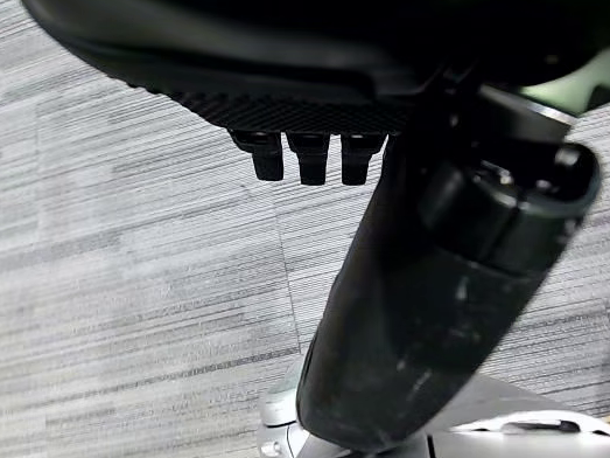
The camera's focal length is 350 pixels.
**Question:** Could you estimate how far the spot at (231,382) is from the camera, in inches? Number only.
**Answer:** 23.6

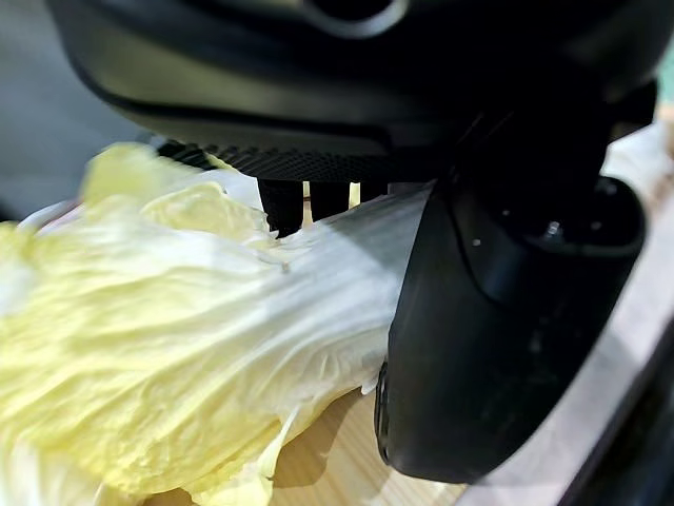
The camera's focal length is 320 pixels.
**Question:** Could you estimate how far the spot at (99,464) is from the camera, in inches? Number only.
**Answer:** 4.3

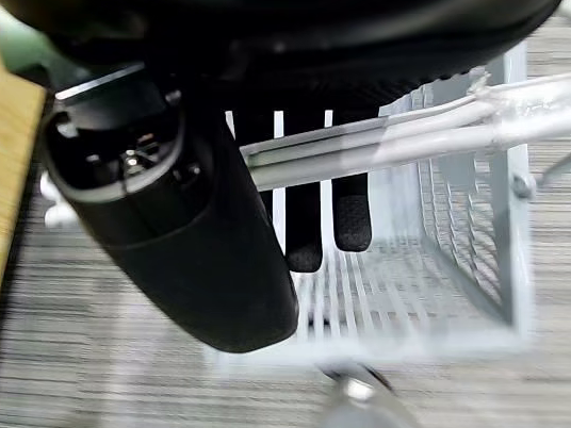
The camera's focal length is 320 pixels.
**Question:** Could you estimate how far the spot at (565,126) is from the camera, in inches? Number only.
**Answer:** 4.3

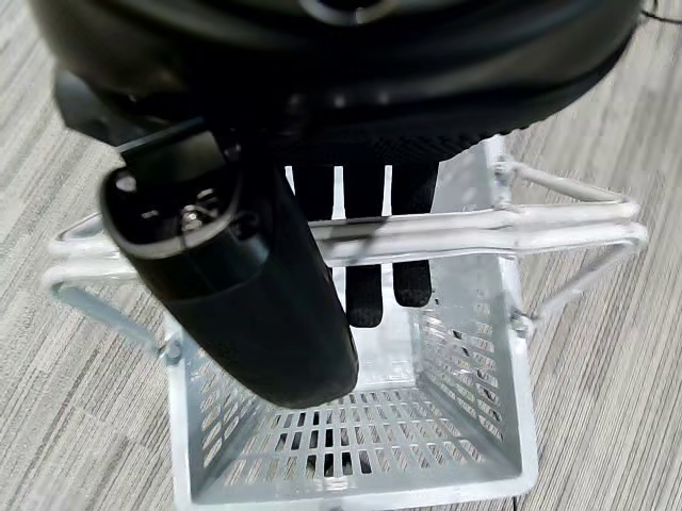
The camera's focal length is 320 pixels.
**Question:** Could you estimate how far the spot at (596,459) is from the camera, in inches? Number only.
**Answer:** 21.3

